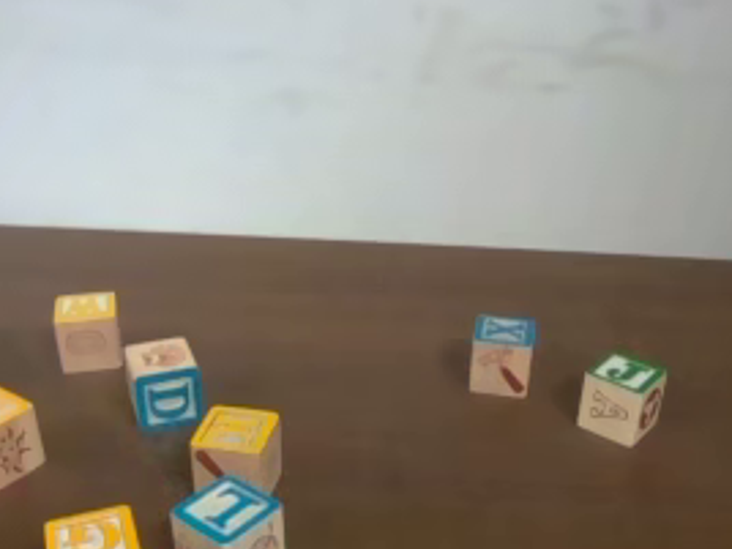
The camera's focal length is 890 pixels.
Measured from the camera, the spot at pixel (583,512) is 37 centimetres away.
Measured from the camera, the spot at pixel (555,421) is 44 centimetres away.
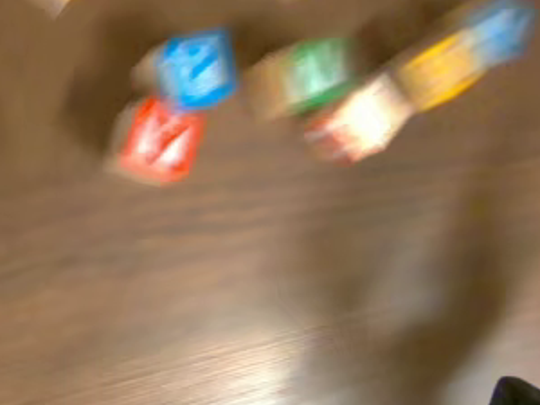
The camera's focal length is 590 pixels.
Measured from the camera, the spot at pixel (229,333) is 35 centimetres away.
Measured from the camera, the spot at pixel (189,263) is 34 centimetres away.
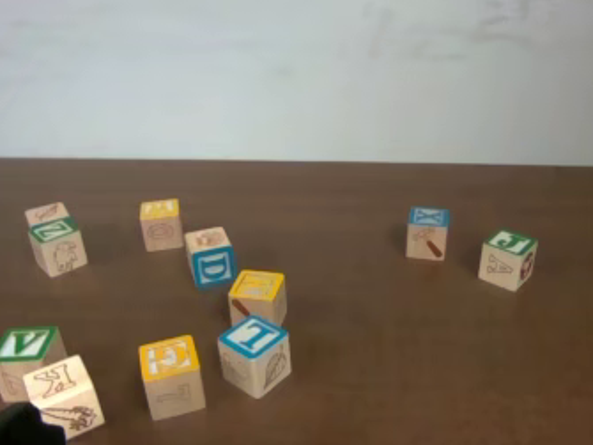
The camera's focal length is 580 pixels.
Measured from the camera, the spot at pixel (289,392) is 34 centimetres away.
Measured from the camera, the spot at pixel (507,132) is 60 centimetres away.
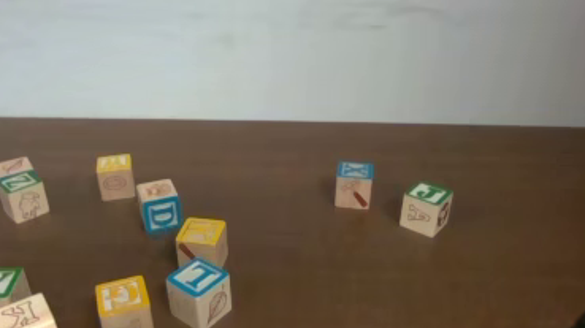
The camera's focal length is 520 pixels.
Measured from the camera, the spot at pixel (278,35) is 59 centimetres away.
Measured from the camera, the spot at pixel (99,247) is 41 centimetres away.
